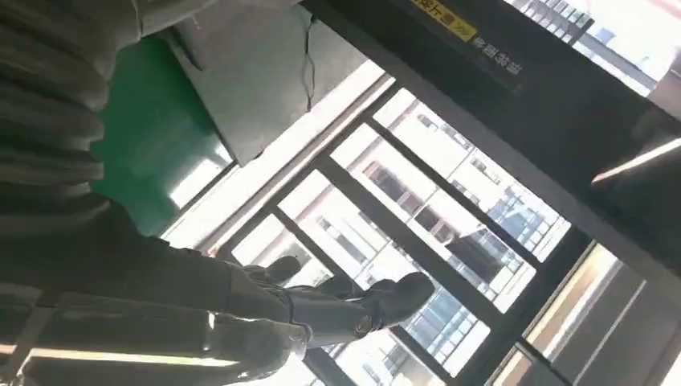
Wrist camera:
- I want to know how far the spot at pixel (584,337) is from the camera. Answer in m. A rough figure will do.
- 1.13 m
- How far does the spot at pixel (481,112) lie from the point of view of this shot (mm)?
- 354 mm
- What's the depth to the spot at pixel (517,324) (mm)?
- 1170 mm
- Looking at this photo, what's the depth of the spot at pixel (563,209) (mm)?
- 343 mm
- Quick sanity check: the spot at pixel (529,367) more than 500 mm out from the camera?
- Yes
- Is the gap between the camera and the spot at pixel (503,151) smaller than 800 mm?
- Yes
